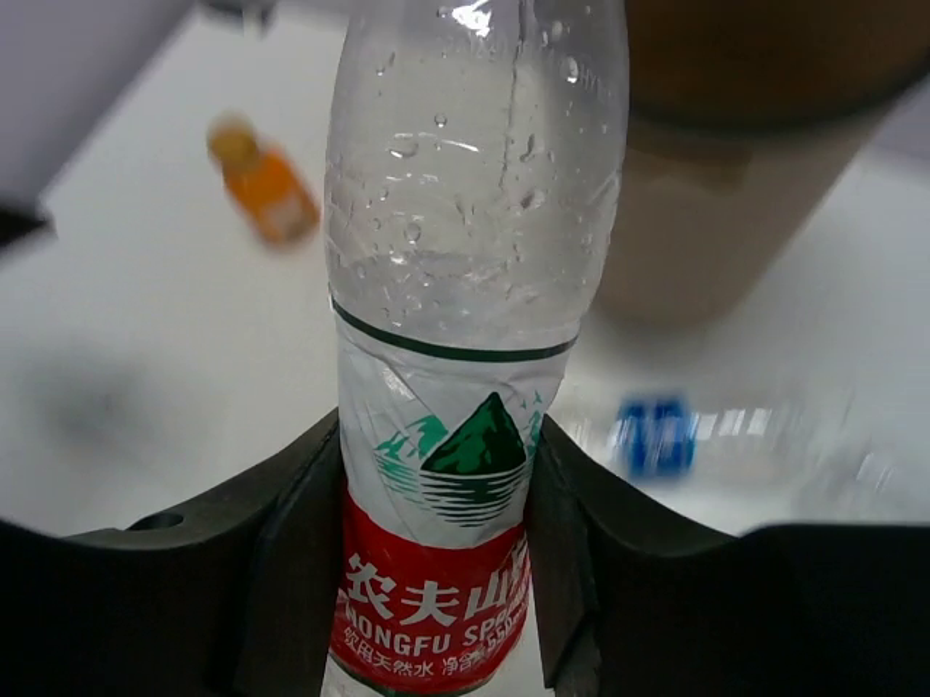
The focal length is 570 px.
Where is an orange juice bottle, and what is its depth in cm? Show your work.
Pixel: (266, 188)
Opposite edges: (220, 119), (299, 237)
Size in the image = sqrt((299 - 220)**2 + (237 - 119)**2) = 142 px
True size ~ 12.4 cm
Depth = focal length * true size / size in the image = 570 * 12.4 / 142 = 49.8 cm
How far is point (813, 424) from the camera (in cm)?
40.6
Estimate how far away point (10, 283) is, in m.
0.597
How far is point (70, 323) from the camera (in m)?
0.563
